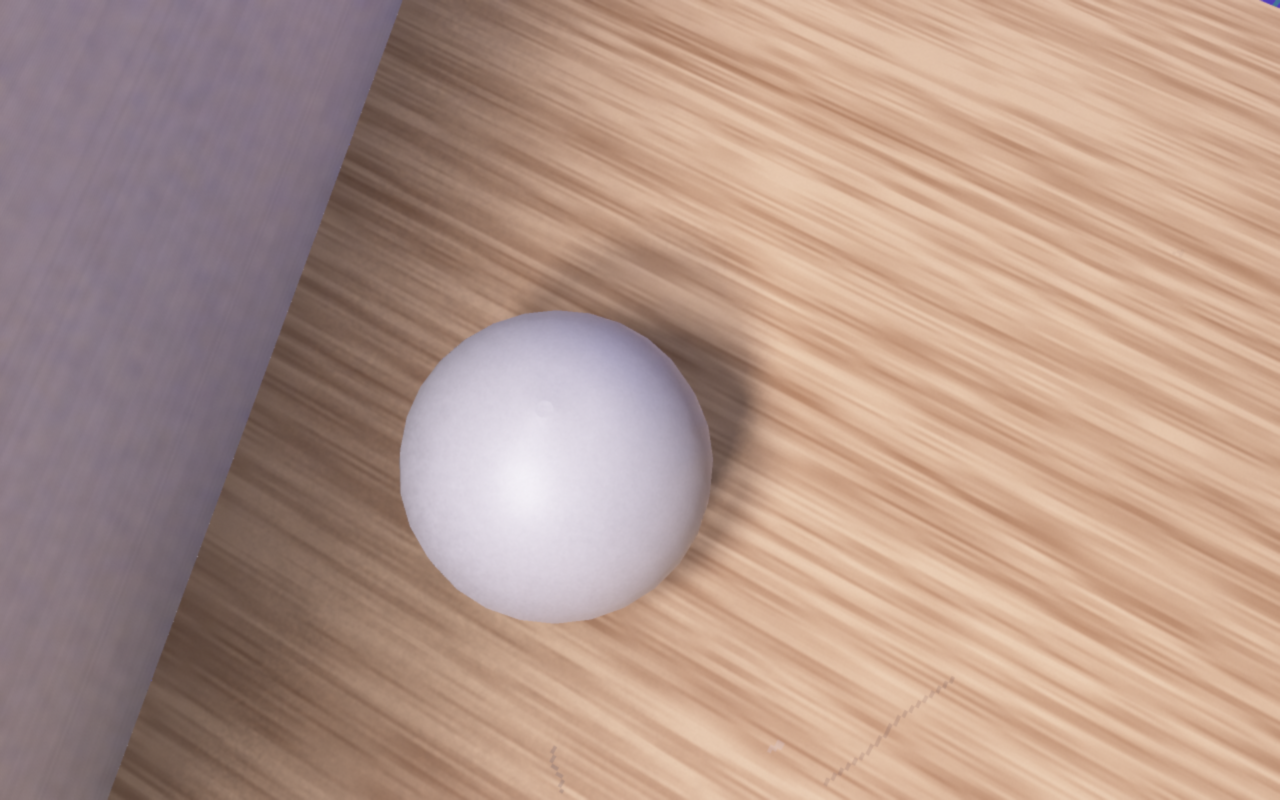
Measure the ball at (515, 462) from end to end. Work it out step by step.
Real size ≈ 5.4 cm
Edge pixels: (400, 451), (710, 482)
Apparent size = √((710 - 400)² + (482 - 451)²) = 312 px
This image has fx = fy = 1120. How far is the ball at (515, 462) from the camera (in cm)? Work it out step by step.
Depth = focal length × real size / apparent size = 1120 × 5.4 / 312 = 19.4 cm
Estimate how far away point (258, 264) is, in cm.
23.1
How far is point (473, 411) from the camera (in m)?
0.182
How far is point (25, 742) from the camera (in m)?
0.181
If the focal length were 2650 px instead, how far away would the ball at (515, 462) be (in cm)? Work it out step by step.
Depth = focal length × real size / apparent size = 2650 × 5.4 / 312 = 45.9 cm
